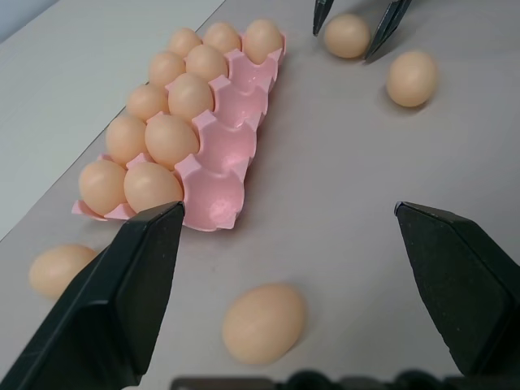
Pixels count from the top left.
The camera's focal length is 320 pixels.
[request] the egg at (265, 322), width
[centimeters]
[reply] ~4.8 cm
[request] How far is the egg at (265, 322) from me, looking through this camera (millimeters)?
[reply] ~161 mm
